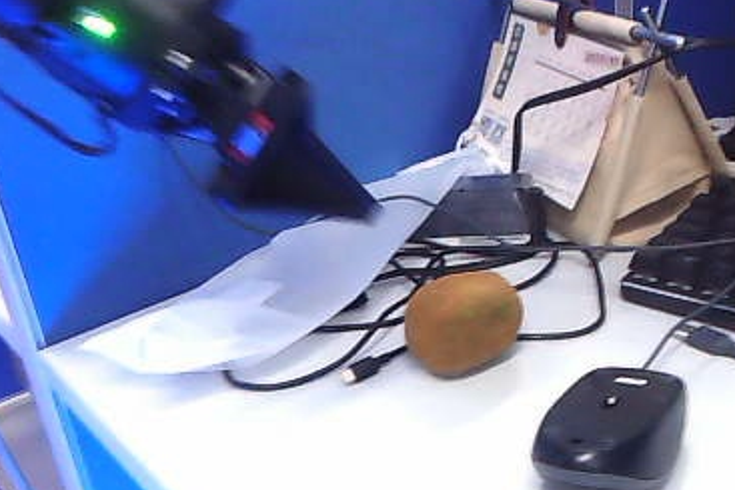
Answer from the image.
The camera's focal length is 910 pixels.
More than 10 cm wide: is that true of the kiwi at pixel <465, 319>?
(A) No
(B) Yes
(A)
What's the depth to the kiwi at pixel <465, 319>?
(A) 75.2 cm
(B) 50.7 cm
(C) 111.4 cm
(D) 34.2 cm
(B)
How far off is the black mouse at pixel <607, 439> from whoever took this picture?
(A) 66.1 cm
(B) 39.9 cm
(B)
